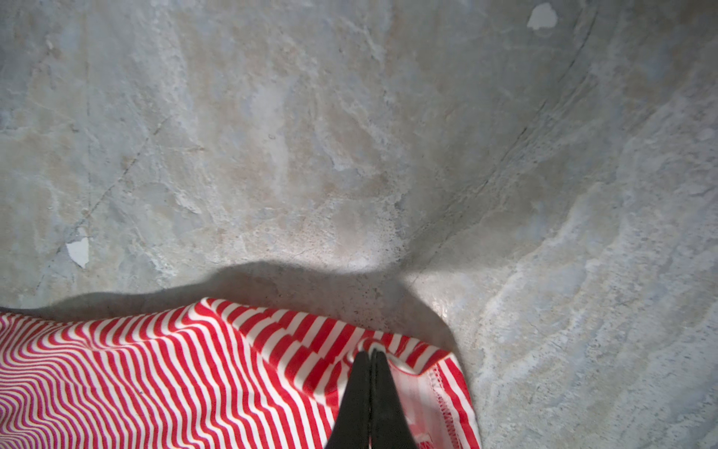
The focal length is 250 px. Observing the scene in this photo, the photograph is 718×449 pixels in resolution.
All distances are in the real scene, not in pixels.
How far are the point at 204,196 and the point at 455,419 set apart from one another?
0.535 feet

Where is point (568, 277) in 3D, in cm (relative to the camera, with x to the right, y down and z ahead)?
(8.2, 2.2, 10.4)

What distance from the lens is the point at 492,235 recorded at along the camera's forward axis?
10.4 centimetres

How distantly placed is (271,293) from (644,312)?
0.543ft

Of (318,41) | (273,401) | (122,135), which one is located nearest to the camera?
(318,41)

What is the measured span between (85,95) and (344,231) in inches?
5.30

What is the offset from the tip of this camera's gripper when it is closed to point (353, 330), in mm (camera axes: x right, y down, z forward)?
(-6, 0, 31)

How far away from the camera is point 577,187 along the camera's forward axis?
0.094 meters

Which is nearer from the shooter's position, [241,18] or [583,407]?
[241,18]

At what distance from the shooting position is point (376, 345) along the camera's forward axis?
11.9 centimetres

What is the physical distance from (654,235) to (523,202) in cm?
4.9

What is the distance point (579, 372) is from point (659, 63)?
0.387 ft

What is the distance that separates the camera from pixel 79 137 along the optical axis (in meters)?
0.124

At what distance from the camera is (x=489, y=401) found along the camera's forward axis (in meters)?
0.128

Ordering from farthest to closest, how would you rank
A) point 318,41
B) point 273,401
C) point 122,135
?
1. point 273,401
2. point 122,135
3. point 318,41

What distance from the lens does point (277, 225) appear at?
11.9cm

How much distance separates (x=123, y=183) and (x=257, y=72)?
9.2 cm

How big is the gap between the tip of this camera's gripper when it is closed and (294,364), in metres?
0.044

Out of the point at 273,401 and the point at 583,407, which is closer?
the point at 583,407

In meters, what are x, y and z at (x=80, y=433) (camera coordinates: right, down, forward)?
(-0.224, 0.154, 0.196)

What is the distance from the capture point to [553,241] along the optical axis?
0.331 ft

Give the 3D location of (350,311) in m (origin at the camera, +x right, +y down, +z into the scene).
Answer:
(-0.009, 0.042, 0.126)

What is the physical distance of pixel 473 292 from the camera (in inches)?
4.43

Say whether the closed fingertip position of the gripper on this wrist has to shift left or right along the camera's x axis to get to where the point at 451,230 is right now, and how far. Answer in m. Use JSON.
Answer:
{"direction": "right", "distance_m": 0.036}

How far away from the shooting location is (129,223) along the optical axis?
13.4cm

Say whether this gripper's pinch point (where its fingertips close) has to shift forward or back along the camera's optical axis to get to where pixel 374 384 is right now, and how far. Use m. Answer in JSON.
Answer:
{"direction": "back", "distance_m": 0.018}

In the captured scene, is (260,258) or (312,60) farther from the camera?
(260,258)
